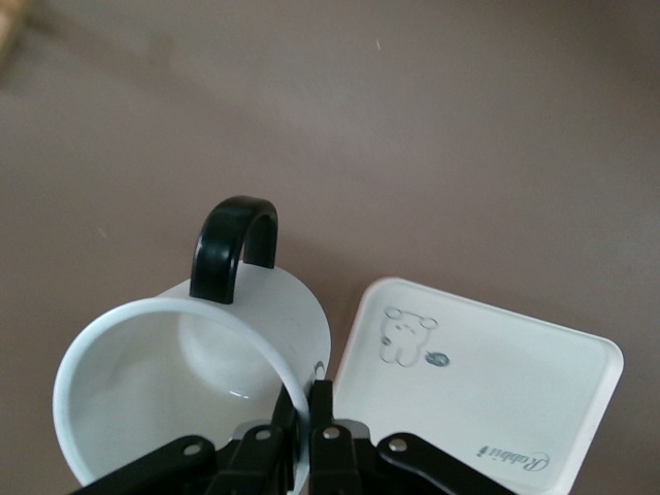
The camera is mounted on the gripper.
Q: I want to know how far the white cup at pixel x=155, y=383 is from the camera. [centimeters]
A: 18.3 centimeters
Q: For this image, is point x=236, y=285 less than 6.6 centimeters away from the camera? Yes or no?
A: no
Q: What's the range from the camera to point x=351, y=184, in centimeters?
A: 41.6 centimeters
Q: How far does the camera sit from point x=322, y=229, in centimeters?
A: 42.3 centimeters
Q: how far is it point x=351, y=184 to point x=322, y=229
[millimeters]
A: 56 millimeters
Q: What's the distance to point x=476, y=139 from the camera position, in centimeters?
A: 41.1 centimeters
